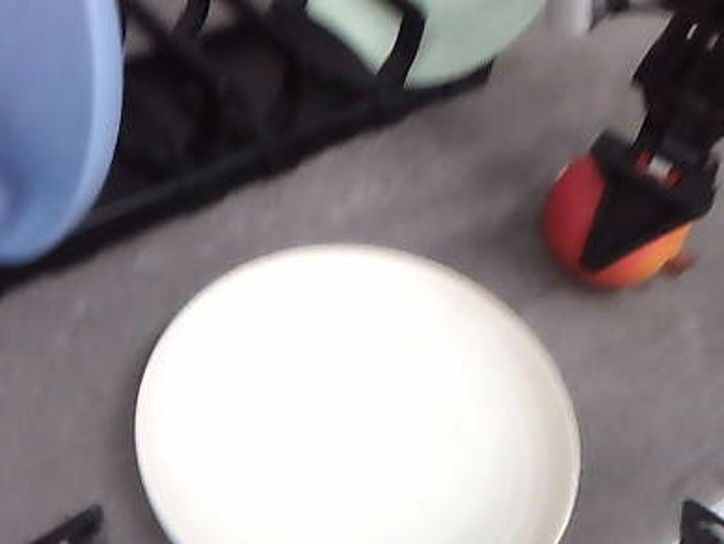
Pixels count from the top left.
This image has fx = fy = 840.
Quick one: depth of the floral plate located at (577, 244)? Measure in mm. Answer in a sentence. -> I don't see the floral plate anywhere in the frame.
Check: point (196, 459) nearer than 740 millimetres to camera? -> Yes
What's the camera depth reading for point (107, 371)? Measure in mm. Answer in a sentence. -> The depth of point (107, 371) is 413 millimetres.
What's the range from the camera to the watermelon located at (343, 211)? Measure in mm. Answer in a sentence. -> I can't find the watermelon in this picture.
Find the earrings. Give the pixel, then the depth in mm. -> I don't see any earrings in this image.
